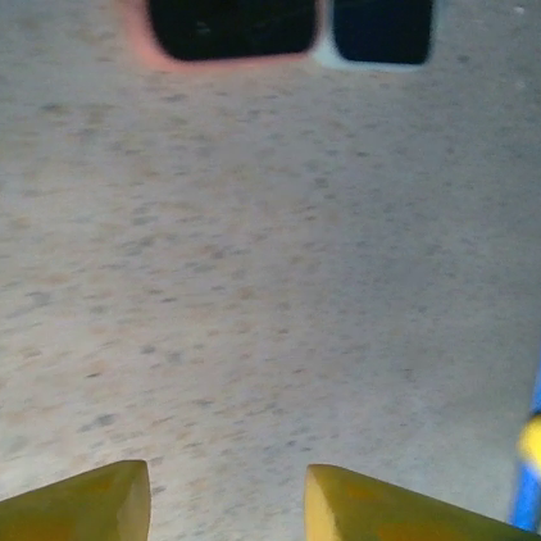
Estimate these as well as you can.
[INFO] wrist-cam fingertip alignment to the phone seen at <183, 35>: Left 0.5 in and up 3.1 in
[INFO] the phone seen at <183, 35> distance from viewpoint: 5.5 in
